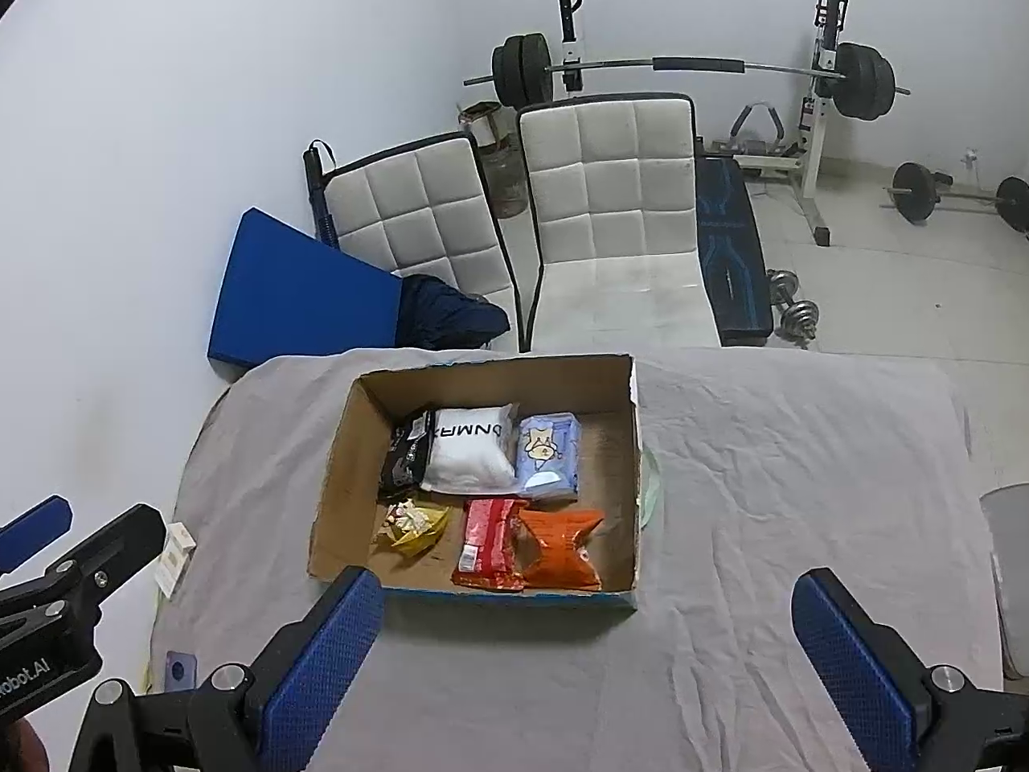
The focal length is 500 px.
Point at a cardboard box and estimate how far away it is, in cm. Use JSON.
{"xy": [587, 385], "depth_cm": 57.7}
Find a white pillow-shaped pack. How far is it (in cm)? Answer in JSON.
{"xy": [470, 457], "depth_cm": 55.3}
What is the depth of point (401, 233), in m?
1.064
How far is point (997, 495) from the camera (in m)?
0.767
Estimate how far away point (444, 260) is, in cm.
113.4
